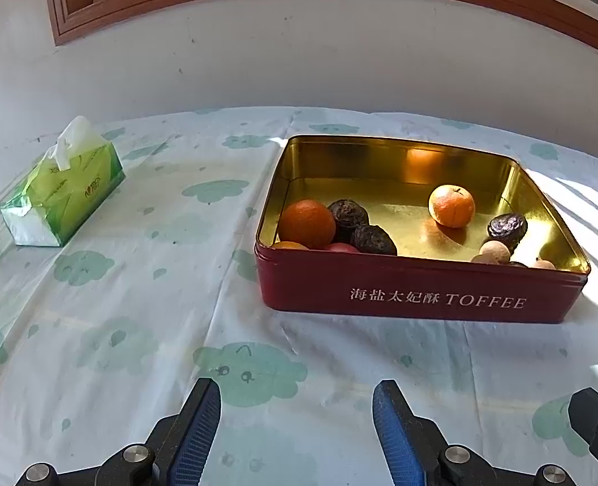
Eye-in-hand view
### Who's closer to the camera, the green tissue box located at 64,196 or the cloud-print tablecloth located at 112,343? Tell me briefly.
the cloud-print tablecloth

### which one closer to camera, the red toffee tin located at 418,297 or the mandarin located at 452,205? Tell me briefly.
Should be the red toffee tin.

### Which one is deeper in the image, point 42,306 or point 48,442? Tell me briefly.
Probably point 42,306.

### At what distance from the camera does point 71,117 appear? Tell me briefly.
About 735 mm.

